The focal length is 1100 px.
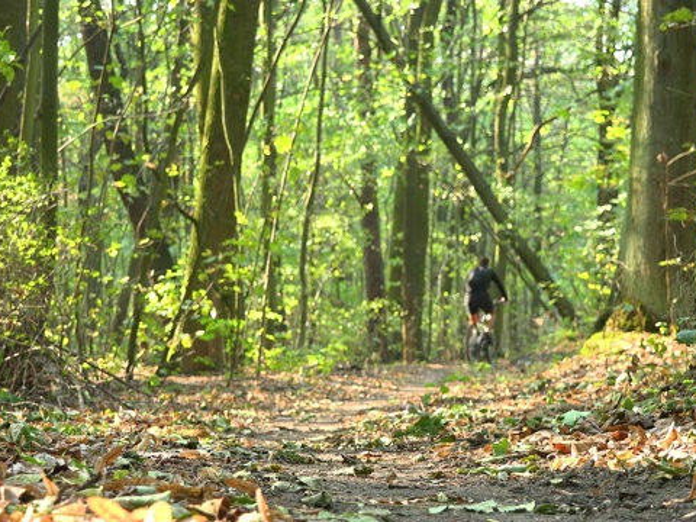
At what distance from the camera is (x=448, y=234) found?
34.3m

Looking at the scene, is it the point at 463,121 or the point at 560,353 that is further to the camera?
the point at 463,121

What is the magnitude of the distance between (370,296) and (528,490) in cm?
2108

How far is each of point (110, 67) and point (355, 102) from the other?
8.30 meters

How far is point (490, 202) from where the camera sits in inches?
681

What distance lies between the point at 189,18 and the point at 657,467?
8741mm

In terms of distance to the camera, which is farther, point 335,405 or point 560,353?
point 560,353

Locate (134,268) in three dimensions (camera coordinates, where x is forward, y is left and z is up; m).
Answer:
(18.97, 3.65, -0.14)

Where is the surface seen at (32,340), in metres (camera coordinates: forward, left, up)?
(8.40, 2.37, -0.60)

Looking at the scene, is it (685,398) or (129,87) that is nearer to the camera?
(685,398)

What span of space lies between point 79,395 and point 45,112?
3227 mm

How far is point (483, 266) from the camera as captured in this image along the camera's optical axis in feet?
64.2

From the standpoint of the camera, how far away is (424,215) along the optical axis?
988 inches

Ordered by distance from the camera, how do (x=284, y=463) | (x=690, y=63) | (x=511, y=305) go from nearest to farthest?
(x=284, y=463) → (x=690, y=63) → (x=511, y=305)

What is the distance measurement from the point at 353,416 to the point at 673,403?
4.18 metres

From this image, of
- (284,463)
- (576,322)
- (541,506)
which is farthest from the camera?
(576,322)

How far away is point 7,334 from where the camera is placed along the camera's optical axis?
7.50 meters

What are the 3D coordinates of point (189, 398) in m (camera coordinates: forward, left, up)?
(10.67, 1.53, -1.32)

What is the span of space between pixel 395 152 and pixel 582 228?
26.2 ft

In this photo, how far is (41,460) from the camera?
4.37 meters

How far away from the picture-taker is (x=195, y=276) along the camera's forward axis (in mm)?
12381

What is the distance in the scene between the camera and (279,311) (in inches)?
846

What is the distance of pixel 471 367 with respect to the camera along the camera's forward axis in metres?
18.9
